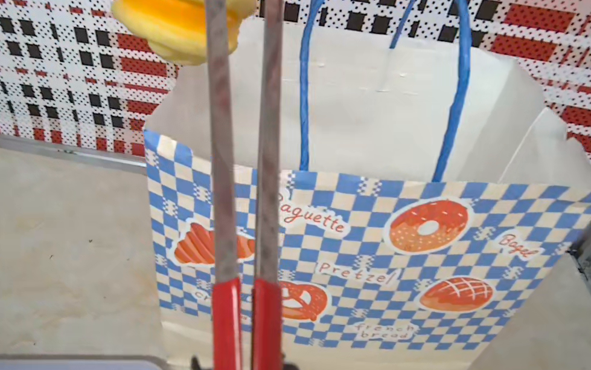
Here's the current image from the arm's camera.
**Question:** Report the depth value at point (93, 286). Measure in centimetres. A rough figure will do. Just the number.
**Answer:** 45

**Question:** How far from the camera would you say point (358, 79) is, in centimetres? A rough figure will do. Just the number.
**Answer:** 37

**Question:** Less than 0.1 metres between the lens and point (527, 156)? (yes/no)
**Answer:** No.

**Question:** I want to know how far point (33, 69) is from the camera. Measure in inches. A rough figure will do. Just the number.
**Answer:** 22

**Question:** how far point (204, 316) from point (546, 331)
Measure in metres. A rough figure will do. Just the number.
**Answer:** 0.41

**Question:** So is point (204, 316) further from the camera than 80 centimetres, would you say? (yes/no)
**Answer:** No.

